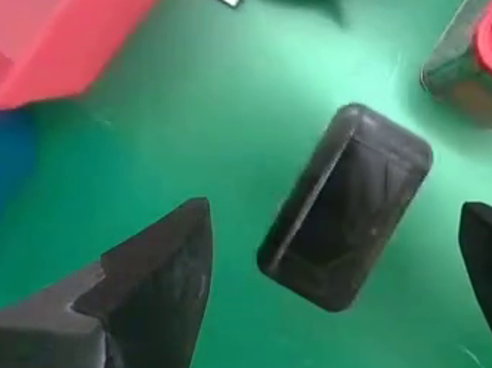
(1) Is the width of the dark rectangular spice container @ (x=344, y=207) under 0.01 meters? Return a boolean.
Solution: false
(2) State which way the dark rectangular spice container @ (x=344, y=207) must move sideways for it to be horizontally centred in the photo.
Solution: left
